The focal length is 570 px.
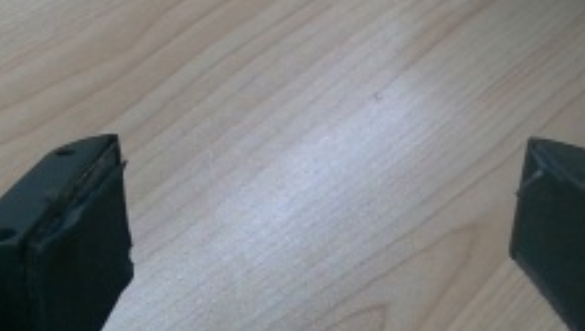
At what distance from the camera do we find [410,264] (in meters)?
0.169

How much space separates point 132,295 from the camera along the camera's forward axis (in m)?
0.158

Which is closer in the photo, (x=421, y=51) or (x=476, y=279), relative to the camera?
(x=476, y=279)

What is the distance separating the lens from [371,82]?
20.0 cm

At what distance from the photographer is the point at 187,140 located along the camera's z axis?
0.601 ft

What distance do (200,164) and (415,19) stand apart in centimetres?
10.0

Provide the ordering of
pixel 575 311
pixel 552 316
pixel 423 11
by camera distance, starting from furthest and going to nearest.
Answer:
pixel 423 11 → pixel 552 316 → pixel 575 311

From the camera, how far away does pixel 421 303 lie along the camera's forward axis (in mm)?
164

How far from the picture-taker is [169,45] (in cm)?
20.1

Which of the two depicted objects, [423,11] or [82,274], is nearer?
[82,274]

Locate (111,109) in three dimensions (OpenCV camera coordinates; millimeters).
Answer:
(-59, -18, 186)

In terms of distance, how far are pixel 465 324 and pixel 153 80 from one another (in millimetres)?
126

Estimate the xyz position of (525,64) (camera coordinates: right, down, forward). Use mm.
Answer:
(86, -37, 210)

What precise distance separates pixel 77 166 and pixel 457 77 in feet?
0.487

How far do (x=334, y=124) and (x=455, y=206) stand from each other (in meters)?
0.047

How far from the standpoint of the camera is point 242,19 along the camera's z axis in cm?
21.0

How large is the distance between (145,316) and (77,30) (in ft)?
0.349

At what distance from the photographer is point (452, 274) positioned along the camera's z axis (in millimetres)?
168

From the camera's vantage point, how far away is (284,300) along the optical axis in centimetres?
16.1

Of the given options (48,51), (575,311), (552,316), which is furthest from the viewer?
(48,51)

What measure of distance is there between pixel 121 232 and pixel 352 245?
0.258ft

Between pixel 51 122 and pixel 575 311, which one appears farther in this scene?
pixel 51 122

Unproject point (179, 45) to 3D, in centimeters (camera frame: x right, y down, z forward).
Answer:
(-4.0, -4.2, 20.1)
